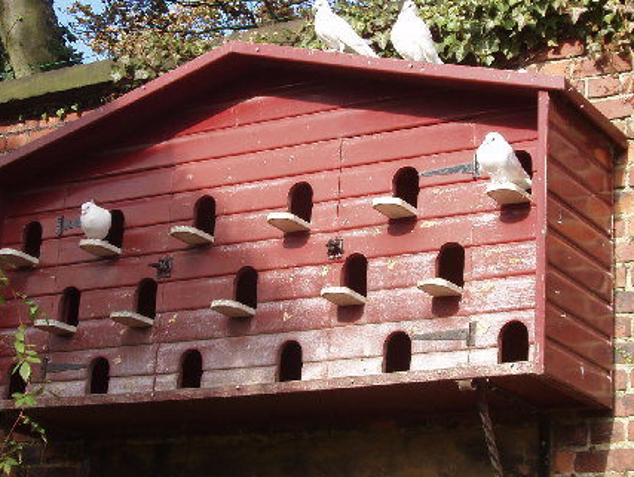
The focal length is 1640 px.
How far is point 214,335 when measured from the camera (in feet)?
20.9

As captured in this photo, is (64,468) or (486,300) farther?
(64,468)

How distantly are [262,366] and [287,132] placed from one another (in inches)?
37.5

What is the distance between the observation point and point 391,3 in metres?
7.17

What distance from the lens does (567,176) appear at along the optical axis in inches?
232

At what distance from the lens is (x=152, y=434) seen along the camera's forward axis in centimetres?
690

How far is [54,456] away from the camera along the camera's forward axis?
7174 mm

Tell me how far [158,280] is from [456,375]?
158 cm

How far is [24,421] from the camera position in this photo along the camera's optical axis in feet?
21.7

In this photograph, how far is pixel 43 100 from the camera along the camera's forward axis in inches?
307

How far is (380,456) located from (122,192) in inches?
62.1

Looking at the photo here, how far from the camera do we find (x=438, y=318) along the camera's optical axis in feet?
19.2

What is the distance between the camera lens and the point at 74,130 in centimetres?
681

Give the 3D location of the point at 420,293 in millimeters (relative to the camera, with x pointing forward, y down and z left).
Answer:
(5916, 198, -374)

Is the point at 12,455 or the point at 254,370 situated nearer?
the point at 254,370

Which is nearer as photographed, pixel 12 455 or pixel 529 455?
pixel 529 455

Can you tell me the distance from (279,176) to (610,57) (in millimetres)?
1384

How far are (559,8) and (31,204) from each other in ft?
7.88

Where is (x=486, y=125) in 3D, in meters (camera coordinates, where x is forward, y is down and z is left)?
(6.03, -0.41, -0.62)

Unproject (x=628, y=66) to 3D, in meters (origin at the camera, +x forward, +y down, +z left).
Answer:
(6.41, -0.67, -1.22)

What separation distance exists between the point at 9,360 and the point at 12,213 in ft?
2.22
